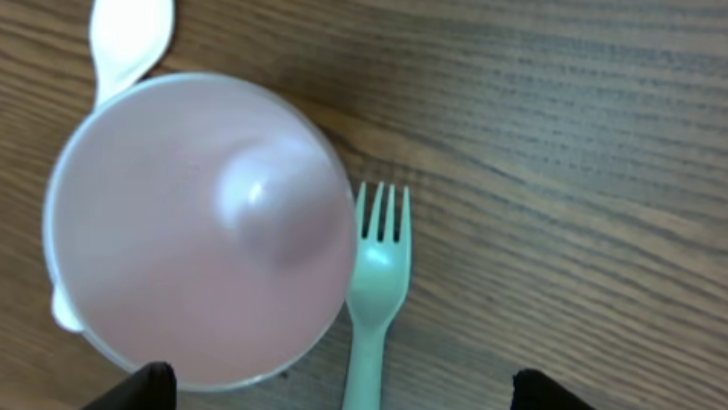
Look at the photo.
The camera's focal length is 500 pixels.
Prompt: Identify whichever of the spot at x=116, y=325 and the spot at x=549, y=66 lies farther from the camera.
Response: the spot at x=549, y=66

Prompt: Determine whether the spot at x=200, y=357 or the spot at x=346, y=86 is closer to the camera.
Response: the spot at x=200, y=357

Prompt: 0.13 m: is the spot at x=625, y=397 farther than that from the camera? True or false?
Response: true

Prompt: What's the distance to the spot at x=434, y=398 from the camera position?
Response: about 0.199 m

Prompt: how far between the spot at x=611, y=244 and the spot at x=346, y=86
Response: about 0.116 m

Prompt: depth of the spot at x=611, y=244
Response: about 0.187 m

